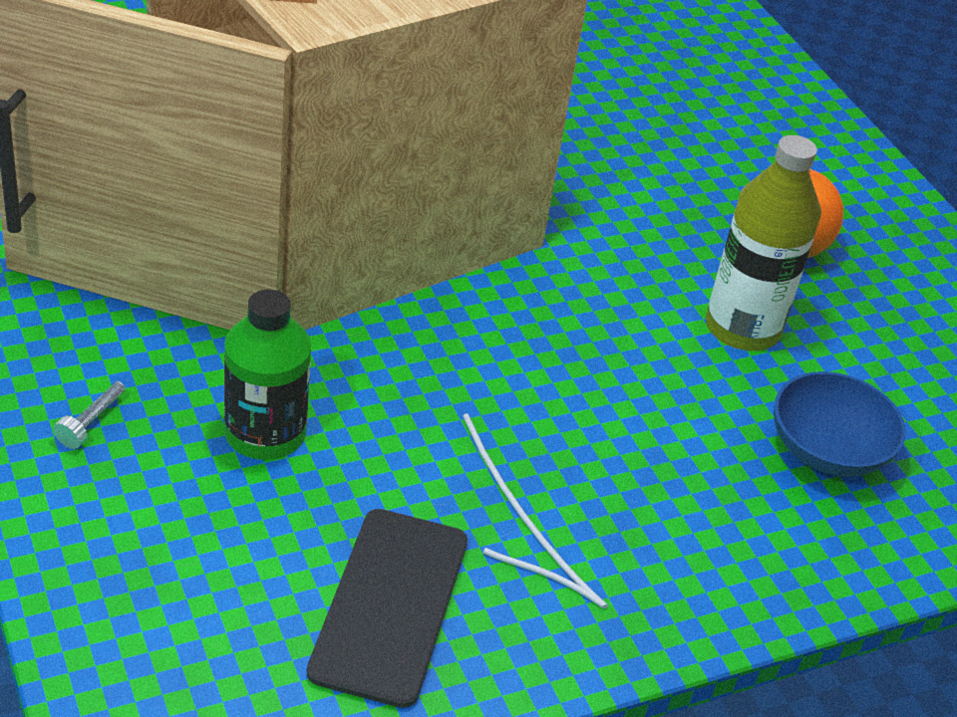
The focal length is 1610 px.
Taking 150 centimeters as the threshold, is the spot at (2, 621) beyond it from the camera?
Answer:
No.
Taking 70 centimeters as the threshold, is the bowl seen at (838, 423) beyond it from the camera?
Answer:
Yes.
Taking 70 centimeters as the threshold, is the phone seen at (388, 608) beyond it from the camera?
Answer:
Yes.
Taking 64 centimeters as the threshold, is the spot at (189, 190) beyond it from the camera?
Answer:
Yes.
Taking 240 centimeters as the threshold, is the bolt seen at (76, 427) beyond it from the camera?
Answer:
No.
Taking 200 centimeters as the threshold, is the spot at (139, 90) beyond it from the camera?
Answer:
No.
